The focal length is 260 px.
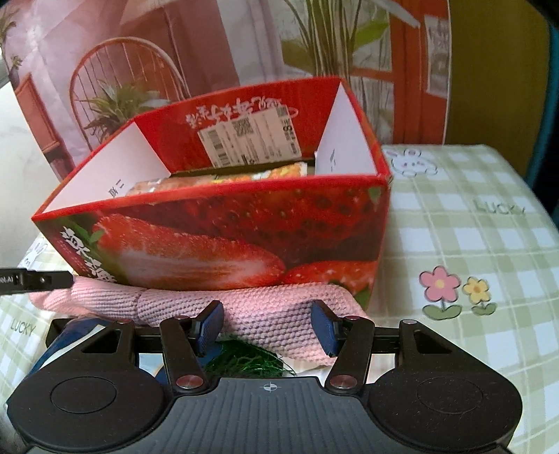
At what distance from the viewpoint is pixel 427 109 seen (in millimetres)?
360

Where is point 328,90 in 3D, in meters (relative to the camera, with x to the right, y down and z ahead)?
(0.075, -0.186, 0.270)

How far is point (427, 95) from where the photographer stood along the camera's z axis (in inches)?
13.38

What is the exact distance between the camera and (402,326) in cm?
8.3

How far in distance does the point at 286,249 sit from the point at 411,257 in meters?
0.148

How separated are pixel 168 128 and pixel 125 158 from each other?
0.076 metres

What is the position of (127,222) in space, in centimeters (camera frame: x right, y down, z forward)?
(-9.4, -1.5, 15.9)

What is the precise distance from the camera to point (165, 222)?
152 millimetres

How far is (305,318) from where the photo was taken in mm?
137

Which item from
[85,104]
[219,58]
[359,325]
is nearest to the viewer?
[359,325]

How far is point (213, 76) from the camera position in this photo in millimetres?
428

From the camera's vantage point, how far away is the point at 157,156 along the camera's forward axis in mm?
377

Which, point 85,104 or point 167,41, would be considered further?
point 85,104

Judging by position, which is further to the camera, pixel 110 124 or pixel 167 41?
pixel 110 124

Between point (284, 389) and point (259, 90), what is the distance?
1.057 ft

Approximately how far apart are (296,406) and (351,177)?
96mm

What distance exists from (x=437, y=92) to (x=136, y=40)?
0.599 meters

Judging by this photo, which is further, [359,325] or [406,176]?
[406,176]

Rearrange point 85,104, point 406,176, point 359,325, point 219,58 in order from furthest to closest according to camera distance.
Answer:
point 85,104 → point 219,58 → point 406,176 → point 359,325

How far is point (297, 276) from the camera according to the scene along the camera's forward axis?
172mm

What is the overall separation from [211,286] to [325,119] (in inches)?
9.64

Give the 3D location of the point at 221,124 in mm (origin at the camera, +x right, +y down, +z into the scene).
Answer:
(-61, -163, 325)

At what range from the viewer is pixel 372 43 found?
1.006ft
